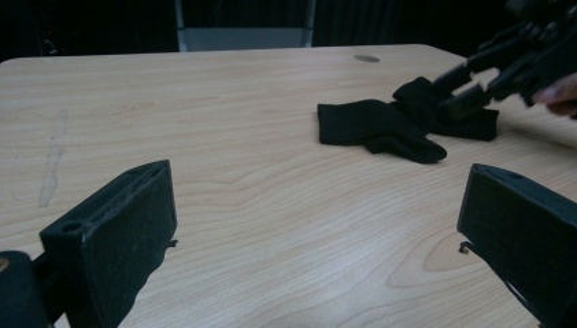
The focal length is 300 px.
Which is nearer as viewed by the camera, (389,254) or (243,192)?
(389,254)

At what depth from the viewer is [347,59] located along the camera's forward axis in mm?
549

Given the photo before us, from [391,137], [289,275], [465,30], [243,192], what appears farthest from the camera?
[465,30]

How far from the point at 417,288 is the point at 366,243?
38 mm

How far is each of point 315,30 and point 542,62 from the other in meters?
1.80

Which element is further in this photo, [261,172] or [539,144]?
[539,144]

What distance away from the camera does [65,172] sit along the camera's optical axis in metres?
0.22

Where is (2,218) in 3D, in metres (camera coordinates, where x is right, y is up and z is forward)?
(-0.174, -0.033, 0.180)

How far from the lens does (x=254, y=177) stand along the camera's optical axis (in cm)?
23.5

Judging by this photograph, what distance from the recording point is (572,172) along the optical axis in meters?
0.28

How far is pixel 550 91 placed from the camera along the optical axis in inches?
10.89

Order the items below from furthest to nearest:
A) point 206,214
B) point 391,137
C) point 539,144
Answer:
1. point 539,144
2. point 391,137
3. point 206,214

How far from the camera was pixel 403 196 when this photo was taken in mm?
231

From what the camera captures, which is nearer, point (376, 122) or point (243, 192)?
point (243, 192)

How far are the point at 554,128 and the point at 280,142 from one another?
1.163 ft

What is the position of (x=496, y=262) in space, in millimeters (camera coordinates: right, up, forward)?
(55, -26, 78)

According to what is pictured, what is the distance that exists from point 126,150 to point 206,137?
6.7 cm

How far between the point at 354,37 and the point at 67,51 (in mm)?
1704

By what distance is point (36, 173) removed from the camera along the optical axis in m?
0.22

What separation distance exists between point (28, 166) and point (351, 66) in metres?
0.46

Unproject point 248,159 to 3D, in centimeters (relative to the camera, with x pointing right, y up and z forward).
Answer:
(-3.4, 0.3, 25.4)

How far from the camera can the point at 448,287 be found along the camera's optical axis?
0.17m

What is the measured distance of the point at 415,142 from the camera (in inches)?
10.78
